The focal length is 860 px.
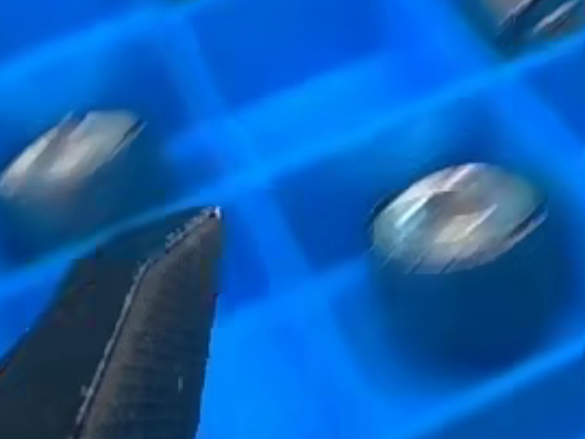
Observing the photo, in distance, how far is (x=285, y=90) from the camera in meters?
0.208

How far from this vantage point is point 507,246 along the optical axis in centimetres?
14.6

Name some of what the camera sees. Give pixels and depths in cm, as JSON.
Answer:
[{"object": "roller", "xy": [455, 231], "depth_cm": 15.1}]

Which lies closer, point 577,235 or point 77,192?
point 577,235

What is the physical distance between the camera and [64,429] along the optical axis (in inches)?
2.54

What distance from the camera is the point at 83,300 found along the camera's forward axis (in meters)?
0.078

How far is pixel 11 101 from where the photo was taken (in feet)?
0.623

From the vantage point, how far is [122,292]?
0.078 metres

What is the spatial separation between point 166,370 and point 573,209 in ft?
0.290

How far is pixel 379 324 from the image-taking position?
16.3 cm

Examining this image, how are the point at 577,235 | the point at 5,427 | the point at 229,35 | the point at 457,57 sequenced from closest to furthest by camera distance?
the point at 5,427, the point at 577,235, the point at 457,57, the point at 229,35

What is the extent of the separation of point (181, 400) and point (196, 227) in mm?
19

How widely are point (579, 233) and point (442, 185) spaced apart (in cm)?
2.7

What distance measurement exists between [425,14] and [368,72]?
1.20 inches

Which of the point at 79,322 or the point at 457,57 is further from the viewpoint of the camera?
the point at 457,57

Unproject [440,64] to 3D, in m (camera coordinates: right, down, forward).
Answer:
(0.032, -0.033, 0.180)

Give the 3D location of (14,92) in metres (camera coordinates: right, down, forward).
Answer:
(-0.060, -0.028, 0.189)

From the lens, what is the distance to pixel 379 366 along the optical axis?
6.36 inches
